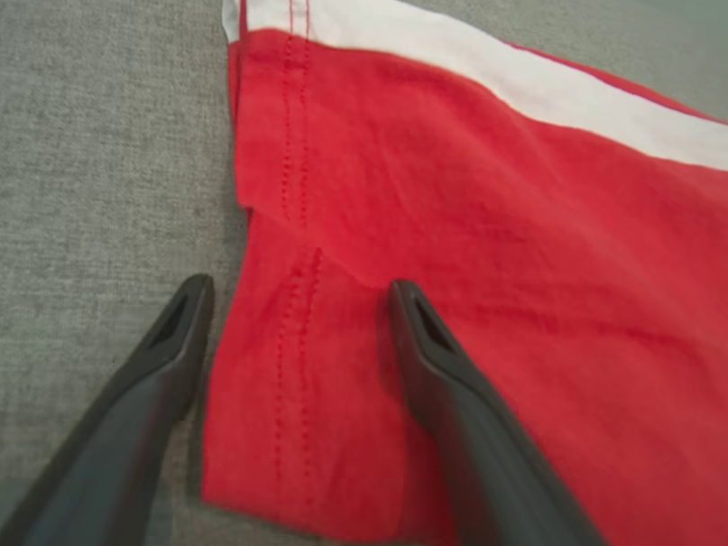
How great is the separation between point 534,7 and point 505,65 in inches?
2.90

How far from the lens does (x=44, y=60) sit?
3.79 inches

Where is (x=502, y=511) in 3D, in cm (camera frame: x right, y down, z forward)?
(1.9, 3.3, 6.5)

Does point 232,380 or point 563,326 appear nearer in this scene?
point 232,380

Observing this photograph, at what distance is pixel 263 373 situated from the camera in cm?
8.8

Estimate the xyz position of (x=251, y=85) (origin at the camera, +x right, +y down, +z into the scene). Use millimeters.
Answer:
(-31, -52, 118)

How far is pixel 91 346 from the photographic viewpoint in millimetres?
77

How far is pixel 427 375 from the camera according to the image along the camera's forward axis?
0.086 m

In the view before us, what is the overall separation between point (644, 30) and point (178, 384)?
31.0 centimetres

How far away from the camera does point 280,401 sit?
86 mm

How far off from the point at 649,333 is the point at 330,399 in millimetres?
92

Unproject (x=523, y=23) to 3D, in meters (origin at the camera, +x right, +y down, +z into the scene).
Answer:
(0.070, -0.111, 0.206)

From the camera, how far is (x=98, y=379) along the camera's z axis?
0.247 feet

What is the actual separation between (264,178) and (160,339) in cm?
4.8

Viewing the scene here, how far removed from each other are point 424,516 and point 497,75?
0.479 ft

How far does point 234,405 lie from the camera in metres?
0.083

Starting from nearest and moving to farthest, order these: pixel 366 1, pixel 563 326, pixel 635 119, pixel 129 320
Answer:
pixel 129 320 < pixel 563 326 < pixel 366 1 < pixel 635 119

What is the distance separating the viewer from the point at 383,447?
91 mm

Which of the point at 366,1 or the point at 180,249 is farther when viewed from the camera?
the point at 366,1

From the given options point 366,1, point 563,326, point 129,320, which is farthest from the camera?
point 366,1

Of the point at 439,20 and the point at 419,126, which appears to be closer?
the point at 419,126

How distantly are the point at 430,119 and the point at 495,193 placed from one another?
0.095 feet

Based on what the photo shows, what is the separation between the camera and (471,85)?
152mm
